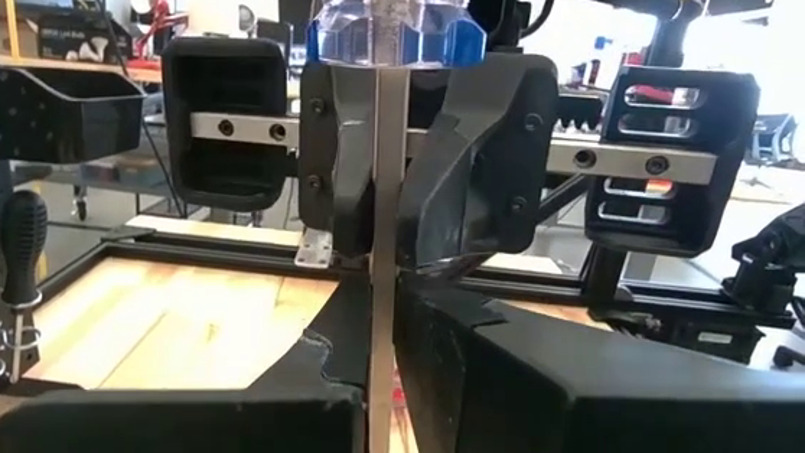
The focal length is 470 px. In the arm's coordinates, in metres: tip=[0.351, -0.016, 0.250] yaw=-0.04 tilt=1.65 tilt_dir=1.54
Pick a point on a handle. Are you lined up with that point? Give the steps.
Handle: pixel (385, 9)
Going straight down, the gripper lands at: (390, 296)
Offset right in the picture ≈ -0.007 m
Offset up in the picture ≈ -0.005 m (as if seen from straight overhead; perspective puts the point's pixel above the landing spot)
Picture right, in the arm's axes = (cos(yaw), sin(yaw)) = (cos(-0.04), sin(-0.04)) = (0.999, -0.040)
Picture up, in the arm's axes = (-sin(yaw), cos(yaw)) = (0.040, 0.999)
Move = offset right · picture right + offset up · picture up = -0.007 · (0.999, -0.040) + (-0.005) · (0.040, 0.999) = (-0.007, -0.005) m
Target = tip + move = (0.351, -0.016) + (-0.007, -0.005) = (0.344, -0.021) m
Length of the move = √((-0.007)² + (-0.005)²) = 0.009 m
Lined up (within 0.02 m)? 0.009 < 0.02, so yes
